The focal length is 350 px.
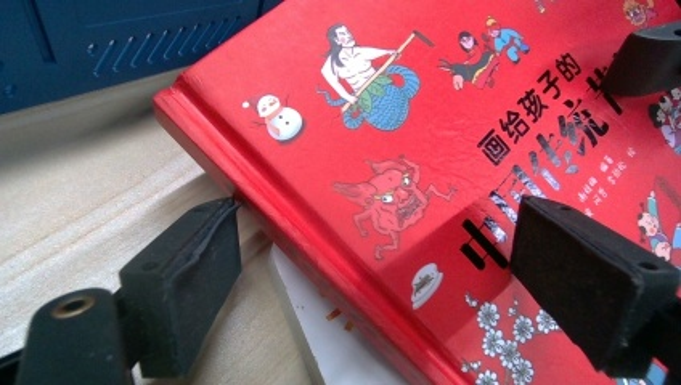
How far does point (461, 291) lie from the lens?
90mm

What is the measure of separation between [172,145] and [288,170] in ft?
0.220

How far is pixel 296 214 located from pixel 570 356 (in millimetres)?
85

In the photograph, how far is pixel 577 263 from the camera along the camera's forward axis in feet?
0.233

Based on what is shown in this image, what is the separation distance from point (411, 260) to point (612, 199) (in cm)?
7.8

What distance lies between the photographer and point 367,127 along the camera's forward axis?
0.091 metres

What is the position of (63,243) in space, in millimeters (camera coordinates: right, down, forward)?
(-79, 14, 99)

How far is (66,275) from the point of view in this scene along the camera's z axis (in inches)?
3.73

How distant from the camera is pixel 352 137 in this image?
0.090m

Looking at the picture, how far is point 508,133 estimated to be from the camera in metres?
0.102

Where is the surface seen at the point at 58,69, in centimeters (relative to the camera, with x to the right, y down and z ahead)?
(-9.0, -3.9, 11.0)

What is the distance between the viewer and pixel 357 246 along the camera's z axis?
3.35 inches

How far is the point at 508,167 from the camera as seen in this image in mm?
100

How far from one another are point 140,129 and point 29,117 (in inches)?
1.24

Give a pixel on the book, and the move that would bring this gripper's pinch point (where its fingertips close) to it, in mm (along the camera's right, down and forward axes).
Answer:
(418, 177), offset (11, -12, -21)

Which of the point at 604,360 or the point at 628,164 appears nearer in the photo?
the point at 604,360

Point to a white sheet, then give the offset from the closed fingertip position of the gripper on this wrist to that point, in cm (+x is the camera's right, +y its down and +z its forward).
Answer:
(338, 353), offset (-1.0, 4.1, -1.0)

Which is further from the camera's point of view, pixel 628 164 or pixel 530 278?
pixel 628 164

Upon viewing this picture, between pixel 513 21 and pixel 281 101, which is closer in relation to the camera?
pixel 281 101
